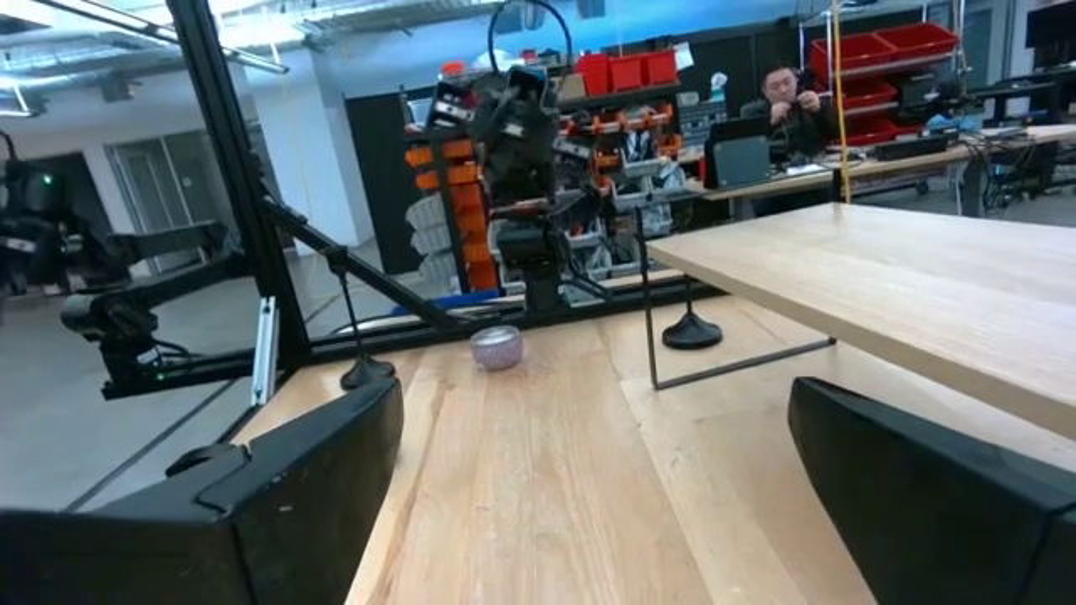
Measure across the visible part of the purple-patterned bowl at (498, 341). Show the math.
Physical size ≈ 5.7 cm
Opposite edges: (473, 353), (521, 343)
Size in pixels = √((521 − 473)² + (353 − 343)²) = 49 px
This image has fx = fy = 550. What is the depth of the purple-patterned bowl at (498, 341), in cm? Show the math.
Distance = focal length × physical size ÷ size in pixels = 550 × 5.7 ÷ 49 = 64.0 cm
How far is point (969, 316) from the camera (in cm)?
23.7
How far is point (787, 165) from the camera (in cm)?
252.1
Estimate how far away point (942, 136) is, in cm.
239.1
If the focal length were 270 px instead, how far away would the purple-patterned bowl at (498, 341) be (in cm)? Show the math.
Distance = focal length × physical size ÷ size in pixels = 270 × 5.7 ÷ 49 = 31.4 cm
